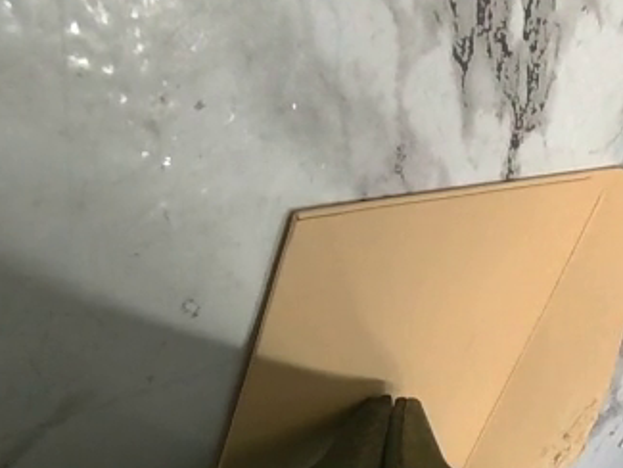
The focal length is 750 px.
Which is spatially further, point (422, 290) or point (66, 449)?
point (422, 290)

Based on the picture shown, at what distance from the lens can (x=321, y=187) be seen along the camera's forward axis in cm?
10.0

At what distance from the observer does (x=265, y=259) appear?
0.327ft

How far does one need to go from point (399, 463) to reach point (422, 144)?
0.046m

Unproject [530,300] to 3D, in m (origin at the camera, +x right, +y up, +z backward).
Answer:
(0.053, -0.016, -0.178)

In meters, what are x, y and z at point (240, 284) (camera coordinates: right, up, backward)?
(-0.009, -0.007, -0.099)

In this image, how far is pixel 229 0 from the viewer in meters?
0.075

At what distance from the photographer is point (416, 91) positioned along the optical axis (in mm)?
104

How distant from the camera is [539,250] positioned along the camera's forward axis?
6.51 inches

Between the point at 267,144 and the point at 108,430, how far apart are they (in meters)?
0.040

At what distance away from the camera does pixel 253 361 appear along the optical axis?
108 millimetres

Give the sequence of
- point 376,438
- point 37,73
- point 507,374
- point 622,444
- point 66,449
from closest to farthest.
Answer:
point 37,73, point 66,449, point 376,438, point 507,374, point 622,444

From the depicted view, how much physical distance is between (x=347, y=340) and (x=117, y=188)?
57 millimetres

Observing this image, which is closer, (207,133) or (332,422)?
(207,133)

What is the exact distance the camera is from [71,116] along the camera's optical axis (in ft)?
0.231

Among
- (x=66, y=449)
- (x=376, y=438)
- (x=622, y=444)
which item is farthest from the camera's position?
(x=622, y=444)

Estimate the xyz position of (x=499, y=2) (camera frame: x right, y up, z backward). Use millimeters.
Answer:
(26, 32, -106)

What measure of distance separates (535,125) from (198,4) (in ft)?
0.261

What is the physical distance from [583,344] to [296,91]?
0.500 ft

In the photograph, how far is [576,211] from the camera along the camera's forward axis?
0.556 feet

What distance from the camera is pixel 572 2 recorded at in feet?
0.396

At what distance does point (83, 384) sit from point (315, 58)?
0.045 metres

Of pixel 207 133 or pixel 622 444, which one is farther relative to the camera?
pixel 622 444
